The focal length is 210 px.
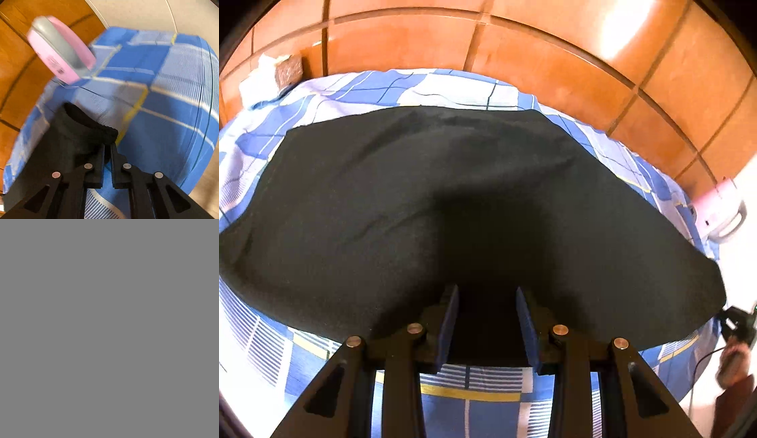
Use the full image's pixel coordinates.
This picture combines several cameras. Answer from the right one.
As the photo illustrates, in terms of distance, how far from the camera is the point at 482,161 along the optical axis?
0.590ft

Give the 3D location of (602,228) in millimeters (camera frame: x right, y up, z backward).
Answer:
(112, 4, -179)

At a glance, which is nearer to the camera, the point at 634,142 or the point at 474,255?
the point at 474,255

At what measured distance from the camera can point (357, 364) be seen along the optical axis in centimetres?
5.3

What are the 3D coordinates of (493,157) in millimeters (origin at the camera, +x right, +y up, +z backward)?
(6, 71, -185)

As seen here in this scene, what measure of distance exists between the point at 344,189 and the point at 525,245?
153mm

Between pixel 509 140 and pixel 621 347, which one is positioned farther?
pixel 509 140

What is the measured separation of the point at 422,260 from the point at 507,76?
0.442 meters

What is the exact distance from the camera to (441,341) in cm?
7.3

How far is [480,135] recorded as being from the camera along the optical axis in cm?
19.4

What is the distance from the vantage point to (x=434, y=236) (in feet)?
0.461

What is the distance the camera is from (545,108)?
1.176ft

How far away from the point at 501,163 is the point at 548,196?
0.052 metres

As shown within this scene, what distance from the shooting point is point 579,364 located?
5.6cm

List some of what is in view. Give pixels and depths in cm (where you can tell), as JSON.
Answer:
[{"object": "black pants", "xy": [421, 209], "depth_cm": 14.7}, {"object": "blue checked bed", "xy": [477, 397], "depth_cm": 10.1}, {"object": "tissue box", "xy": [276, 73]}, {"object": "wooden wardrobe", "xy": [555, 50]}]

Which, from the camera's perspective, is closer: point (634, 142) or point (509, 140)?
point (509, 140)

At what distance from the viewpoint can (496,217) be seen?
15.9 centimetres

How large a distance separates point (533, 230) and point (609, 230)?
0.087 meters
